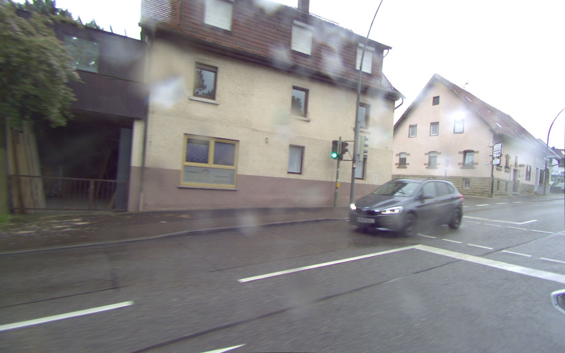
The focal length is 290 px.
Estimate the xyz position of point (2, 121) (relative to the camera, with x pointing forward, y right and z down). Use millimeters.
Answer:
(8356, -8144, -1574)

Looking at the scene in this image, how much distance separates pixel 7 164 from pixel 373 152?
14423 millimetres

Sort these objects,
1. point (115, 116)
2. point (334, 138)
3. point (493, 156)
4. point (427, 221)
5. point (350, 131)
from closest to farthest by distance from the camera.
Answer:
point (427, 221)
point (115, 116)
point (334, 138)
point (350, 131)
point (493, 156)

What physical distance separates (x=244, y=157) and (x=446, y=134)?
23611 millimetres

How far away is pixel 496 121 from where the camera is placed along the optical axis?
92.5 ft

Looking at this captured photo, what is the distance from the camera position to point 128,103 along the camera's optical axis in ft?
32.1

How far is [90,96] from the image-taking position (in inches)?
366

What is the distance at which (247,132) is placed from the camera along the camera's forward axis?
11.9 meters

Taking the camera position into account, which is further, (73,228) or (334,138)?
(334,138)

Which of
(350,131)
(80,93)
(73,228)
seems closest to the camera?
(73,228)

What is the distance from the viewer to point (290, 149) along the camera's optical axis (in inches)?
515

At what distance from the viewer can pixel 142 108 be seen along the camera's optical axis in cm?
1017

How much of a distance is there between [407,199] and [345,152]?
6269 mm

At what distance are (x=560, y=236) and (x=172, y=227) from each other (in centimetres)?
1207

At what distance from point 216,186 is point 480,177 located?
2416 cm

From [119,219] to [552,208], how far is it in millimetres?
19948

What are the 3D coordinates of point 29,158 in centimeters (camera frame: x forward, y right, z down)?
(912, -804, -61)

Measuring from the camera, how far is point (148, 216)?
8.95m

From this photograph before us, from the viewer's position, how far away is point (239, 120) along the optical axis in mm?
11796

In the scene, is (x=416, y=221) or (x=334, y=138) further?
(x=334, y=138)

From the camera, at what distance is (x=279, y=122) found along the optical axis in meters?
12.6

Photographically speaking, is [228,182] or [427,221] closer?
[427,221]

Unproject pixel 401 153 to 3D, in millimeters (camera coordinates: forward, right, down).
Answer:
(31622, 12756, -2657)
